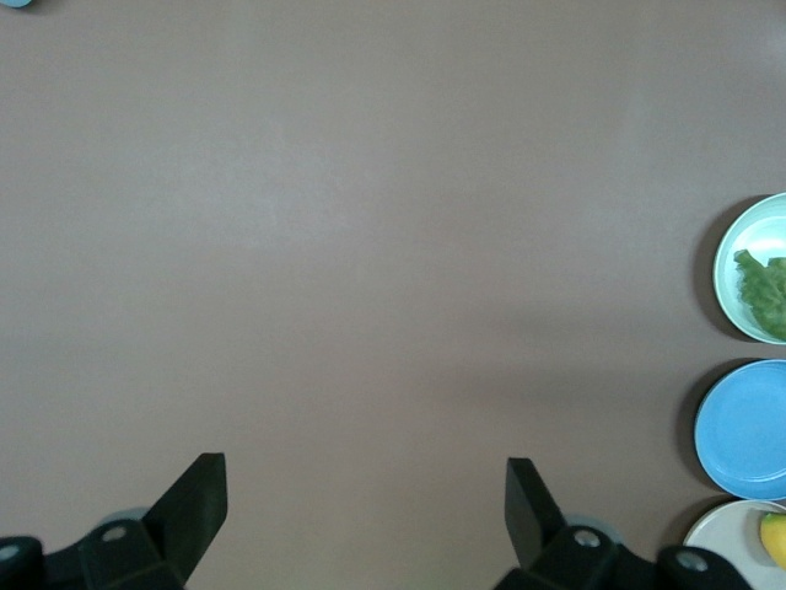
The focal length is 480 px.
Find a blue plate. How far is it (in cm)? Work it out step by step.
Pixel: (741, 420)
Edges: (740, 368), (740, 497)
Apparent size = 497 − 368 = 129 px
Real size ≈ 17.7 cm
Distance from the camera = focal length × real size / apparent size = 480 × 17.7 / 129 = 65.9 cm
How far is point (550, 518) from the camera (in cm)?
11.5
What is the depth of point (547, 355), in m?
0.648
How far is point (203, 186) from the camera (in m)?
0.629
